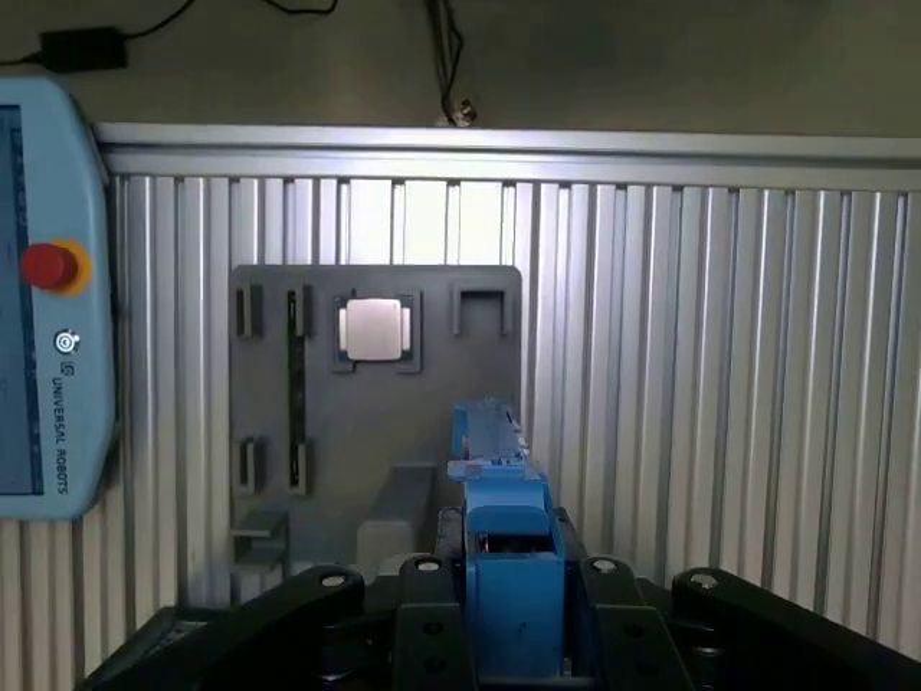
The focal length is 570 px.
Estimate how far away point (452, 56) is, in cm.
119.1
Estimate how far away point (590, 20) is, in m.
1.187
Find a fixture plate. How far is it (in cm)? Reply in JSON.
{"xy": [376, 434], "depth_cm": 40.9}
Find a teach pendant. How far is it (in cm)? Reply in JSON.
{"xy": [52, 290], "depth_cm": 36.8}
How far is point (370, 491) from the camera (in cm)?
41.3
